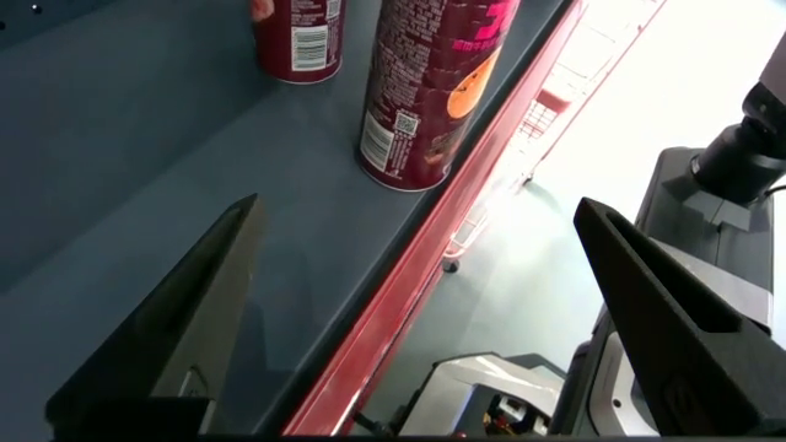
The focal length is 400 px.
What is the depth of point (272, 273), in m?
0.21
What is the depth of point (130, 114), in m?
0.26
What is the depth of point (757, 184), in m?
0.47
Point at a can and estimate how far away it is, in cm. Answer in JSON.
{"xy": [440, 36], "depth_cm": 17.4}
